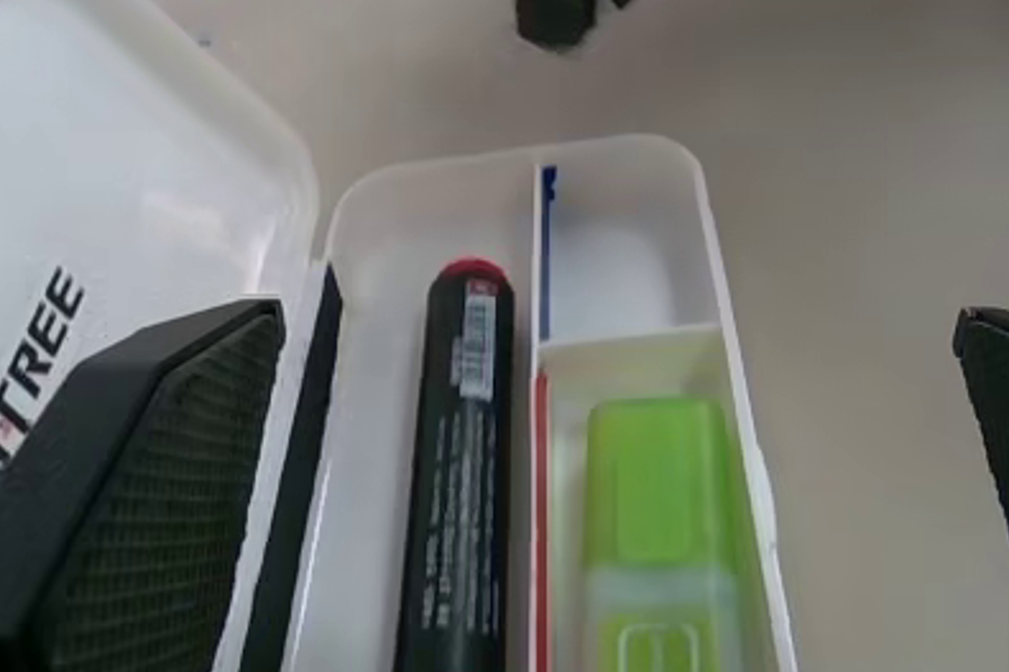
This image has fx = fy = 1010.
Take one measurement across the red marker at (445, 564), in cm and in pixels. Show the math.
Real size: about 1.8 cm
Edges: (403, 562), (505, 569)
Size in pixels = sqrt((505 - 403)^2 + (569 - 562)^2) = 102 px
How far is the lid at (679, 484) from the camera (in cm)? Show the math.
Real size: about 2.5 cm
Edges: (588, 484), (729, 484)
Size in pixels = 729 - 588 = 141 px
Depth = focal length * real size / size in pixels = 1010 * 2.5 / 141 = 17.9 cm
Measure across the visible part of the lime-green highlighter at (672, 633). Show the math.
Real size: about 2.5 cm
Edges: (586, 633), (739, 633)
Size in pixels = 739 - 586 = 153 px
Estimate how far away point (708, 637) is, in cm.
15.9
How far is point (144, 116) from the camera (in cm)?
20.2
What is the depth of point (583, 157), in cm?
24.9
